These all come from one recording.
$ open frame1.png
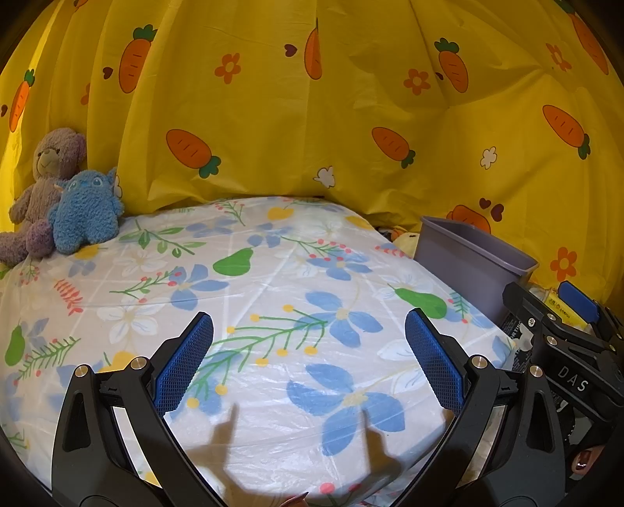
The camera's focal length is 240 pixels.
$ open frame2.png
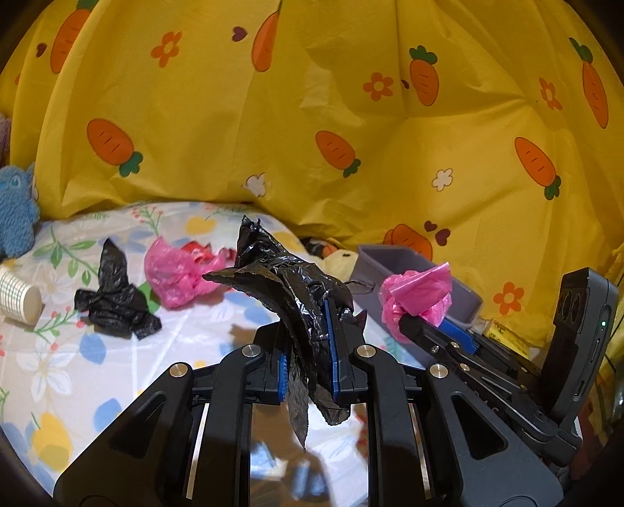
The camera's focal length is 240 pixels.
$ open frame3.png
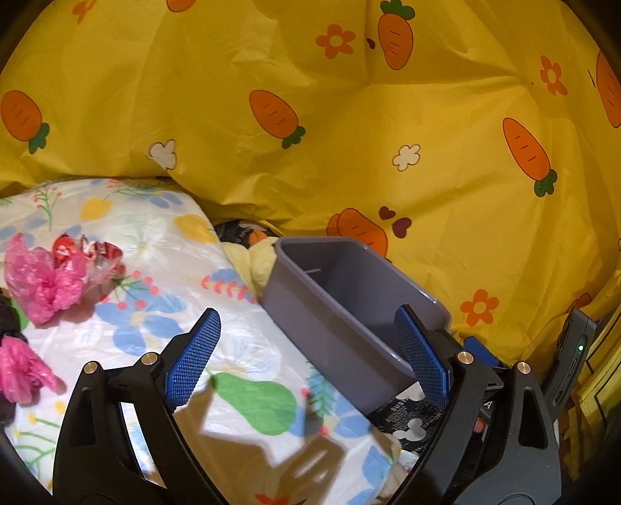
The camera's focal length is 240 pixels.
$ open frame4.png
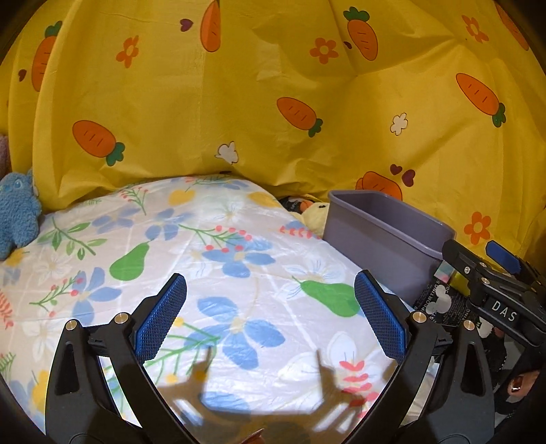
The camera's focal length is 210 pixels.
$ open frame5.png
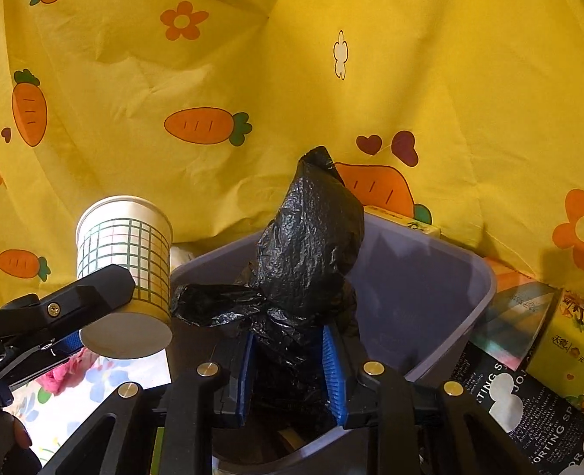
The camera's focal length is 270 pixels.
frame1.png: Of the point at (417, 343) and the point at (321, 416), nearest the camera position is the point at (417, 343).
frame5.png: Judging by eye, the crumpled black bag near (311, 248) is 0.104 m from the camera.
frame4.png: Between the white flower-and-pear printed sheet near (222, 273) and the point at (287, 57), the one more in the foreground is the white flower-and-pear printed sheet near (222, 273).
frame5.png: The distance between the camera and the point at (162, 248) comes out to 0.139 m.
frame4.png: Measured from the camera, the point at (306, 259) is 0.310 m away.
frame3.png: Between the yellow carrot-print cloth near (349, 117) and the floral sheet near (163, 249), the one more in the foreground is the floral sheet.
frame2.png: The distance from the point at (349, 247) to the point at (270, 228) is 0.332 m.
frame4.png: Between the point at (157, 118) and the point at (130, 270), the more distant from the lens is the point at (157, 118).
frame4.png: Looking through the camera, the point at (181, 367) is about 0.145 m away.
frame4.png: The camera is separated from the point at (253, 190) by 0.482 m.
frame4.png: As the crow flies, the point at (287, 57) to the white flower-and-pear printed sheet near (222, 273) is 0.561 m.
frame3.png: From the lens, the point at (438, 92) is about 0.368 m away.
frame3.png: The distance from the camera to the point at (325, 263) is 0.400 m.
